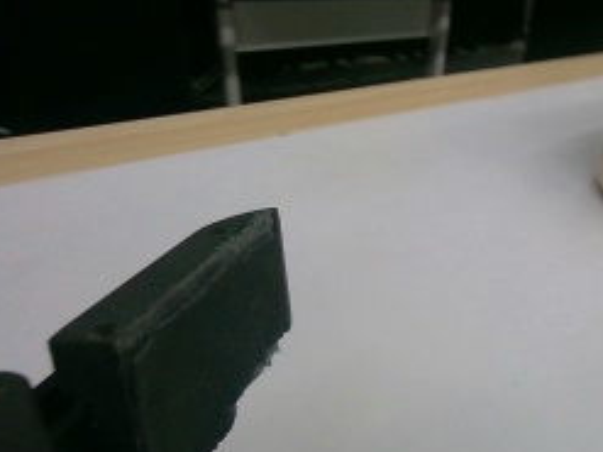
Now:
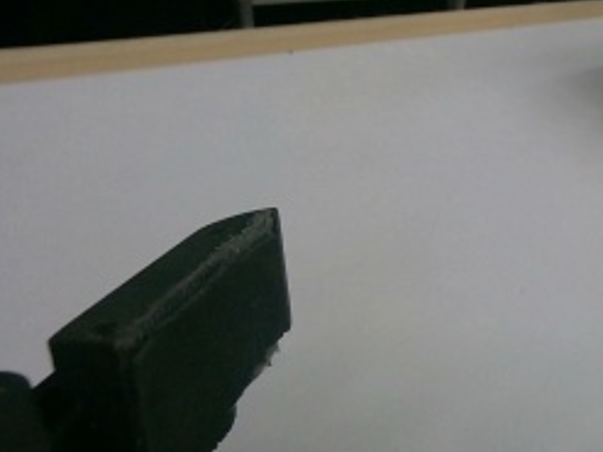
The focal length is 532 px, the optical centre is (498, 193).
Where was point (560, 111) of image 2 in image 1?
[542, 185]
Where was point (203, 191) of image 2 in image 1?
hidden
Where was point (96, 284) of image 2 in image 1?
hidden
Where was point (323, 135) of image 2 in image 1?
[316, 224]
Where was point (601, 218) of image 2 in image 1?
[585, 300]
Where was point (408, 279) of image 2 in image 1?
[403, 377]
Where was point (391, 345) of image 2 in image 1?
[389, 450]
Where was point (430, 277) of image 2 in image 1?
[424, 373]
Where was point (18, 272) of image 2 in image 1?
hidden
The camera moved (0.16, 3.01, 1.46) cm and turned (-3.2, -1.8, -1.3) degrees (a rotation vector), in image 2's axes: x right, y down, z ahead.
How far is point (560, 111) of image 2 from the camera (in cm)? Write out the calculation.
In image 1: (542, 185)
Lens distortion: small
Corrected for the turn = (542, 185) rotated by (3.2, 1.8, 1.3) degrees = (560, 156)
Disparity in y = 156 - 111 = 45 px
Pixels from centre = 156 - 193 = -37 px
Depth = (focal length * move down - pixels from centre * move ahead) / disparity = (532 * 3.01 - (-37) * 1.46) / 45 = (1601.32 - (-54.02)) / 45 = 1655.34 / 45 = 36.8 cm
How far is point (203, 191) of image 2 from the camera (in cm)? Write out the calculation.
In image 1: hidden, so can't triangulate
Depth: about 24.0 cm
